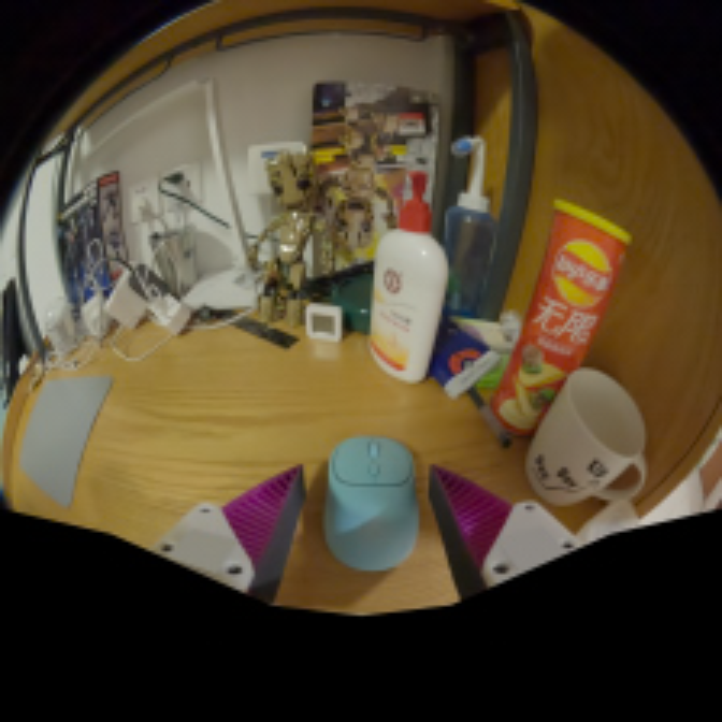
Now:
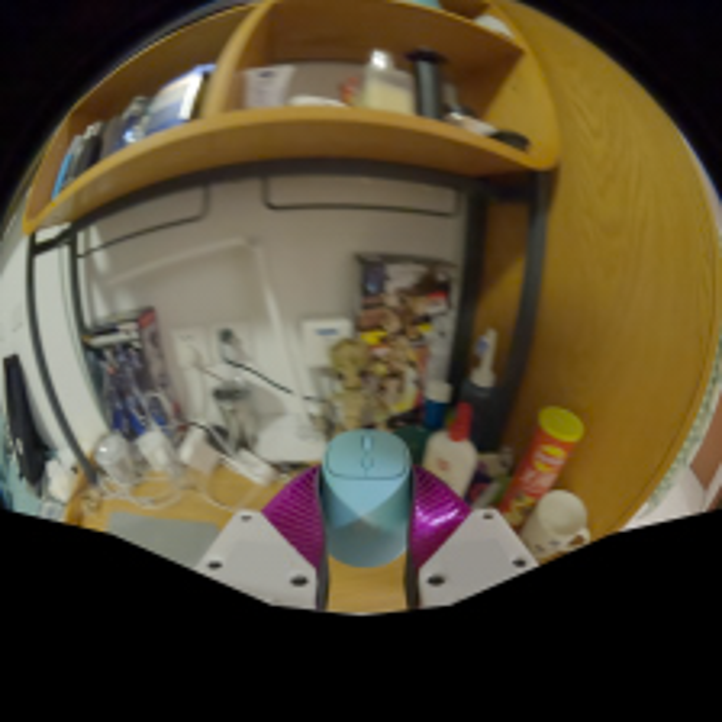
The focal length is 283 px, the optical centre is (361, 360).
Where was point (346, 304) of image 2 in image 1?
[303, 132]
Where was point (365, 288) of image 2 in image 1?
[319, 103]
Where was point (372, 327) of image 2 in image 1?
[326, 143]
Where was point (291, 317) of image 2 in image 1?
[239, 149]
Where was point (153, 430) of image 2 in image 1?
[97, 292]
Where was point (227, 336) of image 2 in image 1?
[177, 180]
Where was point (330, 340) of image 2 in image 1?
[277, 162]
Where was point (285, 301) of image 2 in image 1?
[237, 136]
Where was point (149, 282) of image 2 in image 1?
[119, 150]
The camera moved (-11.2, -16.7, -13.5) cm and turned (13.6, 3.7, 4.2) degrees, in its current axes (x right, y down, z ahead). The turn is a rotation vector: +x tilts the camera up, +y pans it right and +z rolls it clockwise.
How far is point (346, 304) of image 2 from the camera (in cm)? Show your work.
Same point in image 1: (303, 132)
Lens distortion: too large to triangulate
Depth ≈ 55.7 cm
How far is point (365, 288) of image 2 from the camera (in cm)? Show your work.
Same point in image 1: (319, 103)
Lens distortion: too large to triangulate
Depth ≈ 47.4 cm
